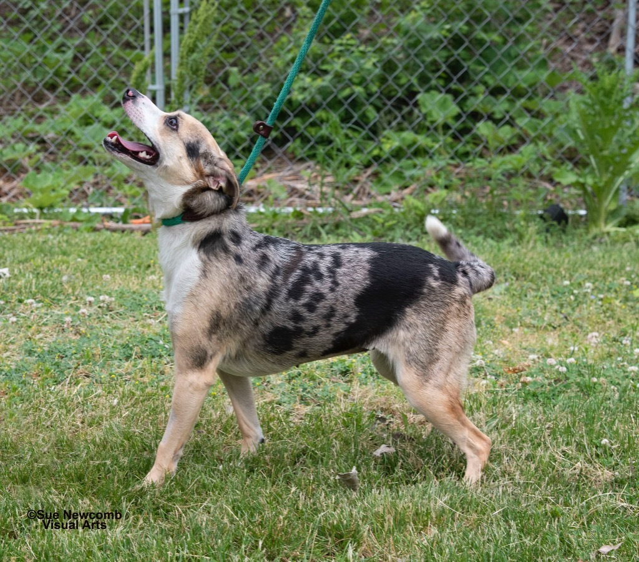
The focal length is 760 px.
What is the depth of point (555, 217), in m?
7.81
